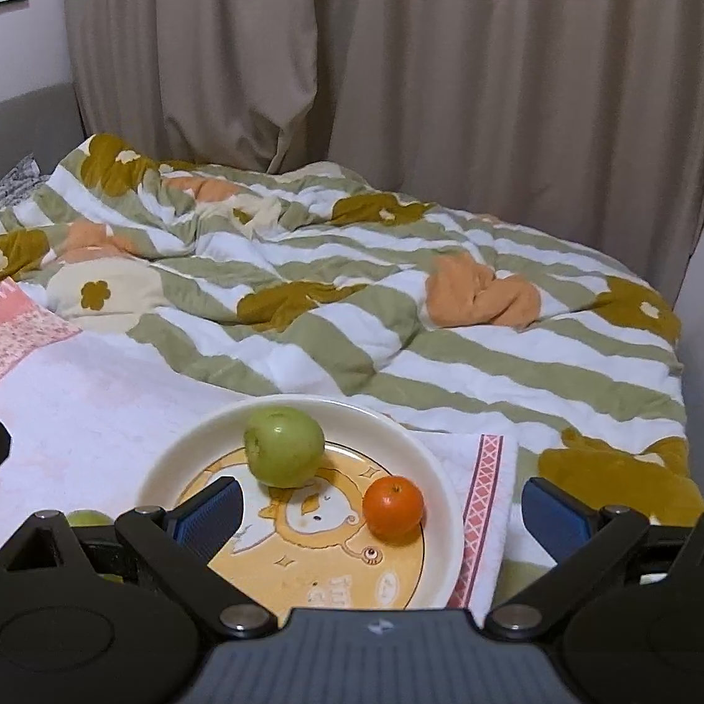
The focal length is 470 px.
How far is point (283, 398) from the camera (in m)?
0.324
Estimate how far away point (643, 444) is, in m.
0.571
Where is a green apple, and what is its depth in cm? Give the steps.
Position in the image: (284, 440)
Edges: (284, 406), (284, 487)
Size in pixels = 487 - 406 = 81 px
True size ≈ 5.2 cm
Depth = focal length × true size / size in pixels = 470 × 5.2 / 81 = 30.2 cm
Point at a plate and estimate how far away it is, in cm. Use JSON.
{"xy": [305, 547], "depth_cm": 27.1}
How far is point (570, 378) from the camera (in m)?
0.690
